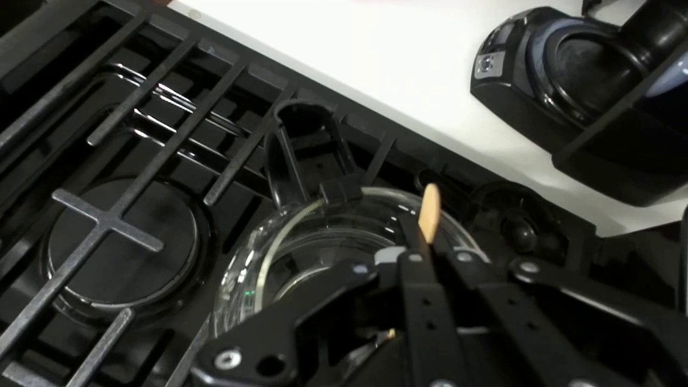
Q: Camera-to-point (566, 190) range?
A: Around 41.4 cm
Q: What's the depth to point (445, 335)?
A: Around 8.5 cm
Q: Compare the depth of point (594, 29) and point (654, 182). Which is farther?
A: Point (594, 29)
